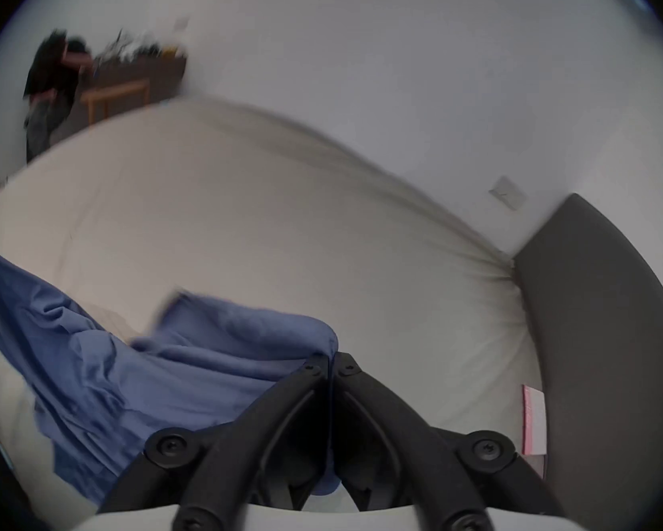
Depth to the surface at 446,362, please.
Relative to the camera, the surface at 446,362 sits at a depth of 41.2 centimeters.
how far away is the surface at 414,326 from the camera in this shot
The z-distance from the camera to the surface at 414,326 is 44.5 centimeters.
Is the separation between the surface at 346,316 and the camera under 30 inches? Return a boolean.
True
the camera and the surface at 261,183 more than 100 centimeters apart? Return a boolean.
False
